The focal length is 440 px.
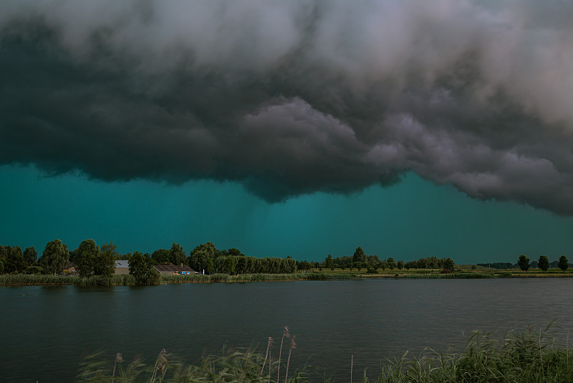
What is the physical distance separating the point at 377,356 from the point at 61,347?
715 inches

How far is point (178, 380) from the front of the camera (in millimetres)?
9734

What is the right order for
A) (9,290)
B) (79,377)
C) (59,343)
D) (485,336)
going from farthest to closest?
1. (9,290)
2. (59,343)
3. (79,377)
4. (485,336)

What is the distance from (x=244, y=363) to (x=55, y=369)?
13732mm

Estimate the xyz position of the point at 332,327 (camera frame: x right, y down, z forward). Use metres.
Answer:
(3.50, 10.29, 33.16)

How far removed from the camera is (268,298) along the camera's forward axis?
63844mm

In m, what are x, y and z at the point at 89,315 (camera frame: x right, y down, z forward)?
(-18.20, 11.50, 40.50)

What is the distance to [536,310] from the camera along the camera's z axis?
142ft

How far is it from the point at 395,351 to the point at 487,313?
22.8 m

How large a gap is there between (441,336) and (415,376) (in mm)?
17969

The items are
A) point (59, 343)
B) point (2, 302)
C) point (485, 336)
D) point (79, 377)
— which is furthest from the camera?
point (2, 302)

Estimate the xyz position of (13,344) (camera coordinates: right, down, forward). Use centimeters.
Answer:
(-1671, 935, 2675)

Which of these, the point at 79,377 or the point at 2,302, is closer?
the point at 79,377

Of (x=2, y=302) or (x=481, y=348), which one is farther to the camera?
(x=2, y=302)

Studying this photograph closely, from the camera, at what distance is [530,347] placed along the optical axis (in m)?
13.1

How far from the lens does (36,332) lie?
102ft

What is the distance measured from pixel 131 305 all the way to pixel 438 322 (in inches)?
1322

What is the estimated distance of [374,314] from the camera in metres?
41.8

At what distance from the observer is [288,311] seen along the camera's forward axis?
44.6 metres

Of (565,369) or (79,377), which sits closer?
(565,369)

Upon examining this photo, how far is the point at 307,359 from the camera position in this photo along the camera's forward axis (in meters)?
20.8

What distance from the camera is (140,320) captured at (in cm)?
3772

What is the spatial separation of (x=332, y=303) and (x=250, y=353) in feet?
152
